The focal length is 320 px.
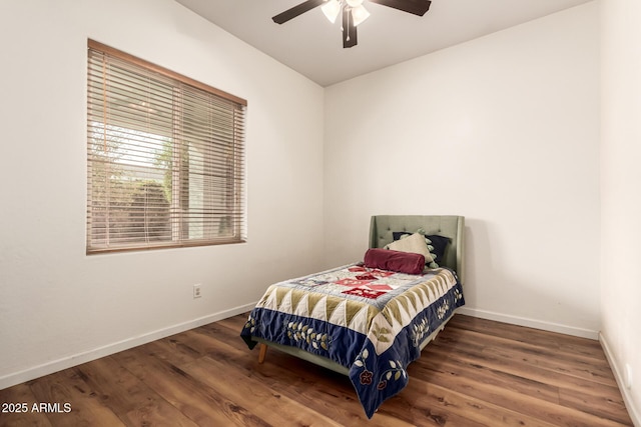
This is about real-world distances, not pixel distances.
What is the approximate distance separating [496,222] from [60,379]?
12.2ft

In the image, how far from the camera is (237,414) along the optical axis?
5.53 feet

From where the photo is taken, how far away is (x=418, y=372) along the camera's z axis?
211 cm

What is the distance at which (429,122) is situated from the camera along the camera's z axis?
3.60 m

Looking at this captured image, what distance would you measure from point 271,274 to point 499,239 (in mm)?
2468

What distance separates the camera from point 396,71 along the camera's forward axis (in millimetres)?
3865

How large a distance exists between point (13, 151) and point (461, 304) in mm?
3644

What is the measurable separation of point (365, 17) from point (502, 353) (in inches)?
107

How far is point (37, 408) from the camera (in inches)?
67.9

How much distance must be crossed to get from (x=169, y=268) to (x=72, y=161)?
109 cm

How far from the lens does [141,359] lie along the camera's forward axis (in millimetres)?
2303

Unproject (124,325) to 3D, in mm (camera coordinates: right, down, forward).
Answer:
(-1515, 868, 2459)

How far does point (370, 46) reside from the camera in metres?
3.47

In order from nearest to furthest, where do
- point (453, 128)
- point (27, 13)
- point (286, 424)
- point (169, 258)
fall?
point (286, 424), point (27, 13), point (169, 258), point (453, 128)

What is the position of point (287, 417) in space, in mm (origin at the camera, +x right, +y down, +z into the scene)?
(-170, 1065, 1657)

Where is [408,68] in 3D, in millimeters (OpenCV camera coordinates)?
(1038, -1721, 3766)

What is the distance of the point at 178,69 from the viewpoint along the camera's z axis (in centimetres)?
282

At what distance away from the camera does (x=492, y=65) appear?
3219 mm

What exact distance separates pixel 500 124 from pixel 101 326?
3889mm

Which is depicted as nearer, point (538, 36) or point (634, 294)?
point (634, 294)

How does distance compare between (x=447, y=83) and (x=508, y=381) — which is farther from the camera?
(x=447, y=83)

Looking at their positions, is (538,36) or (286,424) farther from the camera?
(538,36)

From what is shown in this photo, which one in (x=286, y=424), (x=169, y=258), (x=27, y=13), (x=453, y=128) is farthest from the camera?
(x=453, y=128)
